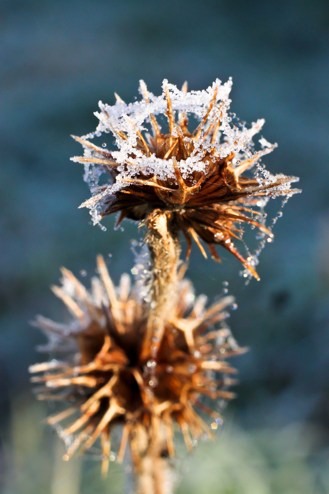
Grasp planning: width of the hairy stem at pixel [161, 277] in mm?
Answer: That'd be about 3 millimeters.
Depth of the hairy stem at pixel [161, 277] from the viewer in mm?
Answer: About 68 millimeters.
